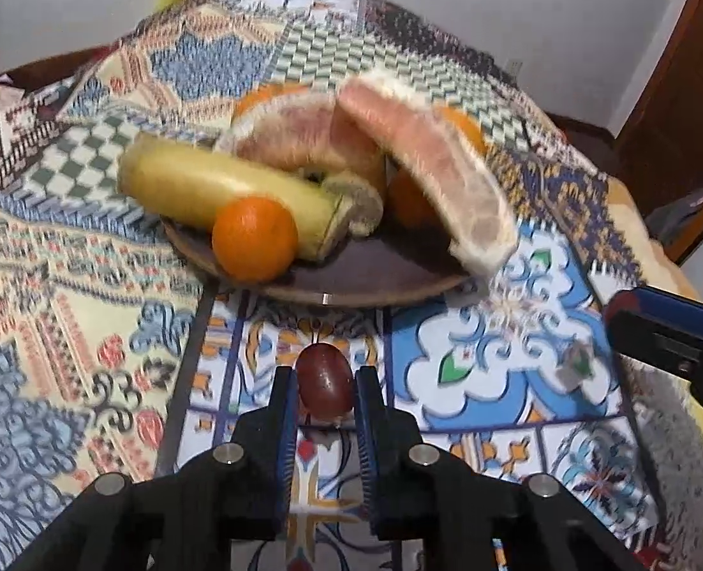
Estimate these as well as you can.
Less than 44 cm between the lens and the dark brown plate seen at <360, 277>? yes
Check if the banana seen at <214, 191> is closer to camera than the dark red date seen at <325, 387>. no
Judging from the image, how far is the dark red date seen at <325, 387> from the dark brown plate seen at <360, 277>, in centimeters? approximately 7.0 cm
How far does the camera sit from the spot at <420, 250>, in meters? approximately 0.205 m
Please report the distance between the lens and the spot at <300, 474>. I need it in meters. approximately 0.132 m
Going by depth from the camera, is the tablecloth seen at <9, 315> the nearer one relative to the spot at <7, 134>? yes
